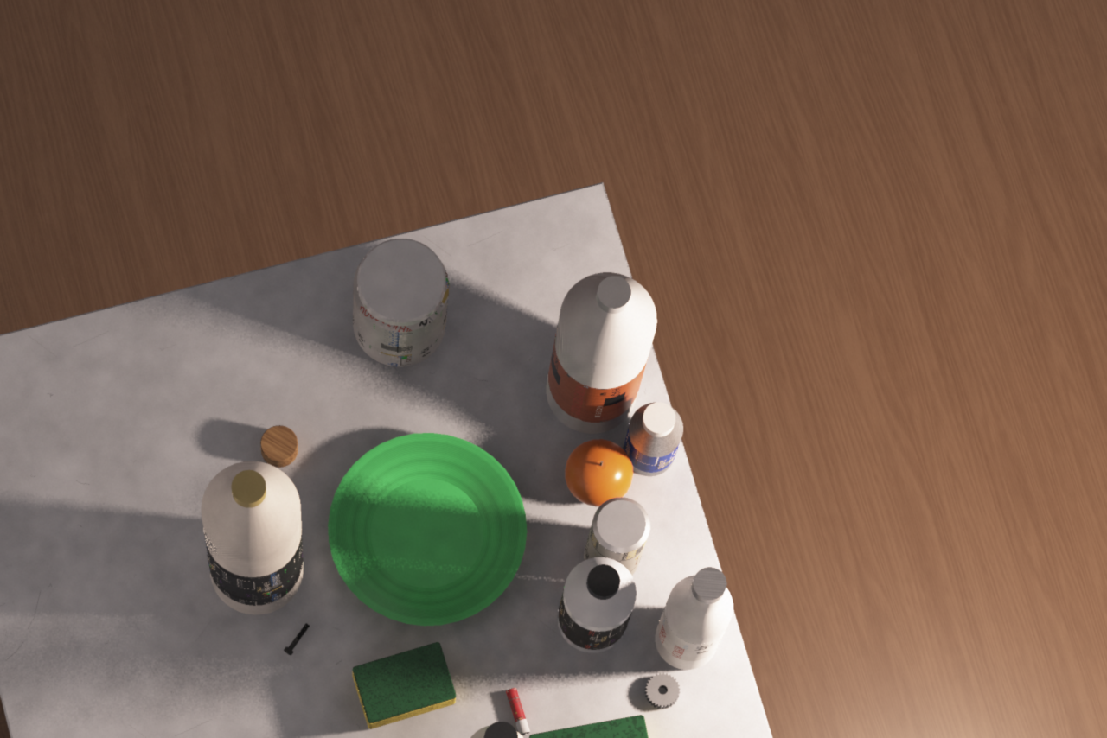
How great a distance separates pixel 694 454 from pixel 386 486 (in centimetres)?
76.0

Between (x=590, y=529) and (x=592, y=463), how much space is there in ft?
0.264

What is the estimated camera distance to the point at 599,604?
10.971 feet

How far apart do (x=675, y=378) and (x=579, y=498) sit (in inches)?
29.61

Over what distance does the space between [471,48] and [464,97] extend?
0.201ft

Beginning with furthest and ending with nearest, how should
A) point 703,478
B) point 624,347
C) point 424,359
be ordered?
point 703,478, point 424,359, point 624,347

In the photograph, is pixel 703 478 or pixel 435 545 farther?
pixel 703 478

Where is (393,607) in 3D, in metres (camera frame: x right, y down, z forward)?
(-0.151, 0.224, 3.454)

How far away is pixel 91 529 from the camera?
3.476 meters

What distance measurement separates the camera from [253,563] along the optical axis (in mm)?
3261

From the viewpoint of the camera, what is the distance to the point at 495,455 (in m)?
3.519

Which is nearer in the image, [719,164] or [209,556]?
[209,556]

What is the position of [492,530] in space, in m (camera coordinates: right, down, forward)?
(-0.058, 0.153, 3.490)

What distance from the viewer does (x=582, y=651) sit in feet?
11.379

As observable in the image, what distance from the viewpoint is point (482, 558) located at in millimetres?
3483

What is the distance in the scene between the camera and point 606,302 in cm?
324.1

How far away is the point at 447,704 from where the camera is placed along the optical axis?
3.437 meters
